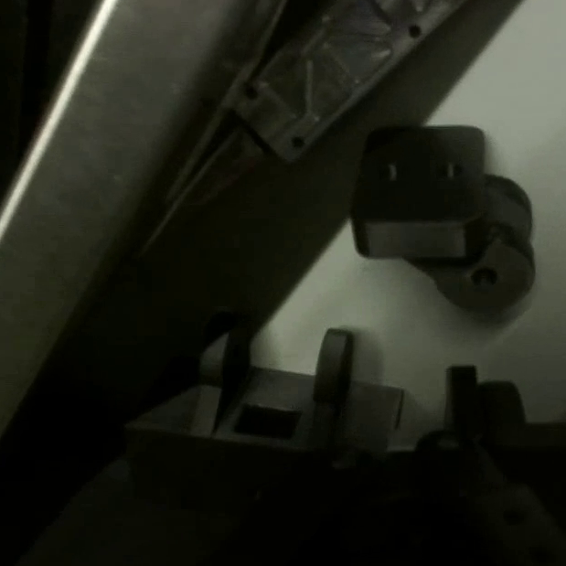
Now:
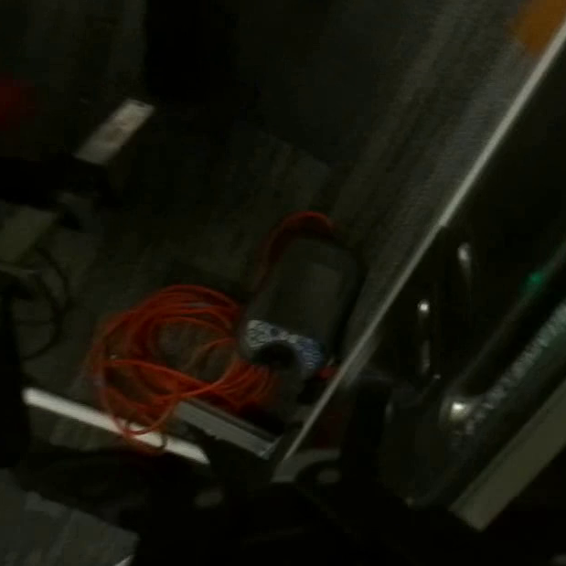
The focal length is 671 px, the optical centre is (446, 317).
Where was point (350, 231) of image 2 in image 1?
hidden
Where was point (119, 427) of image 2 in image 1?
hidden
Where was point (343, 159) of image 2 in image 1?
hidden
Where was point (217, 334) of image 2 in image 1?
hidden
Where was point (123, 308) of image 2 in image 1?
hidden
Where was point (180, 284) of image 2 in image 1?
hidden
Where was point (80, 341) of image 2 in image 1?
hidden
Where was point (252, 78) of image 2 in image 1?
hidden
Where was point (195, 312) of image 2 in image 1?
hidden
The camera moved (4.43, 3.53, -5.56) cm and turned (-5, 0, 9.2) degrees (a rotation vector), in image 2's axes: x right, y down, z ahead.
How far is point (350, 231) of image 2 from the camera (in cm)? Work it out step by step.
Same point in image 1: hidden, so can't triangulate
Depth by eye ≈ 117.4 cm
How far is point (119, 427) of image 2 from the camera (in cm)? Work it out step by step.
Same point in image 1: hidden, so can't triangulate
Depth by eye ≈ 140.6 cm
